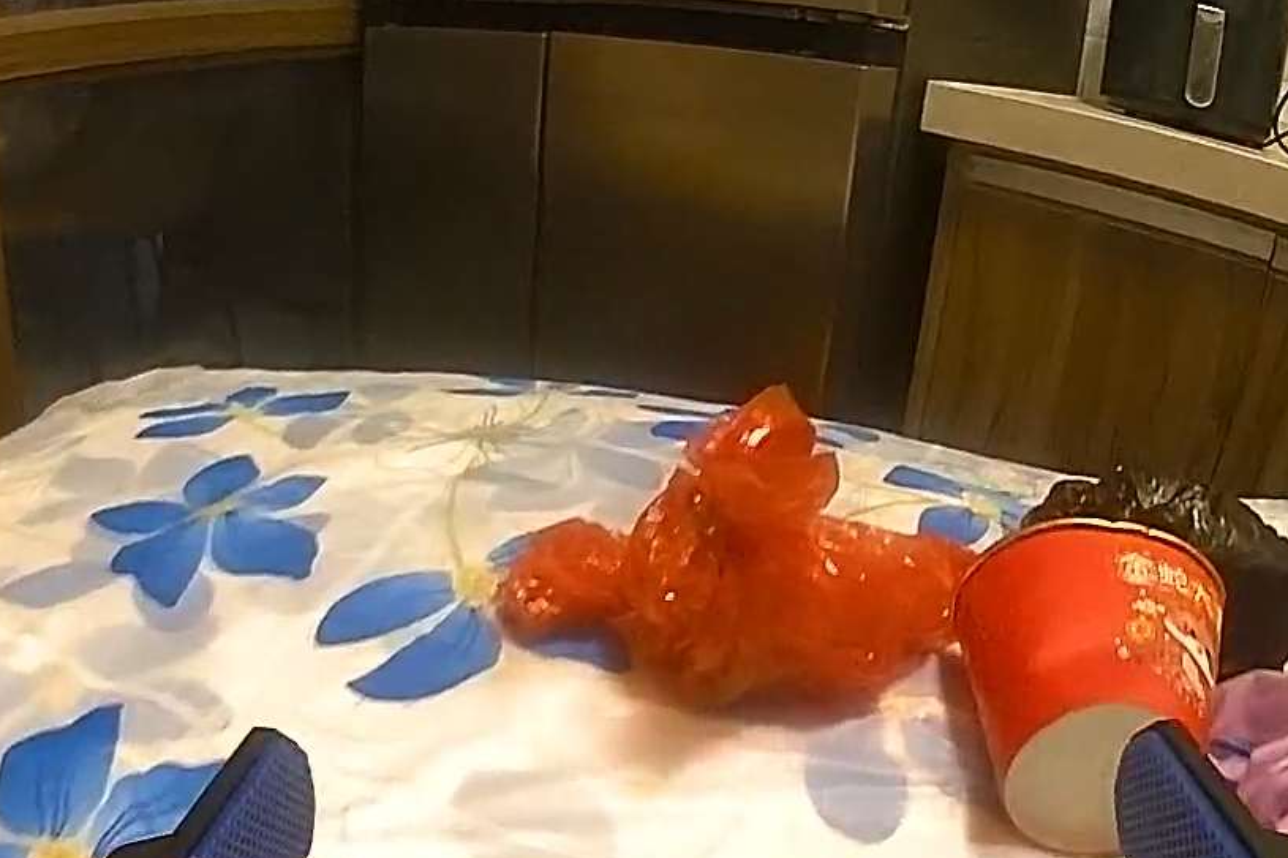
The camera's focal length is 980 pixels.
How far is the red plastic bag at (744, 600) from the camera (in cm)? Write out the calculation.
True size ≈ 6.9 cm
Endpoints: (669, 482), (807, 697)
Size in pixels = √((807 - 669)² + (697 - 482)²) = 255 px
Depth = focal length · true size / size in pixels = 980 · 6.9 / 255 = 26.5 cm
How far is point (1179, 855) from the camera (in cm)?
9.2
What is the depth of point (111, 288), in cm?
100.8
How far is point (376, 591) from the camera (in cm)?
29.6
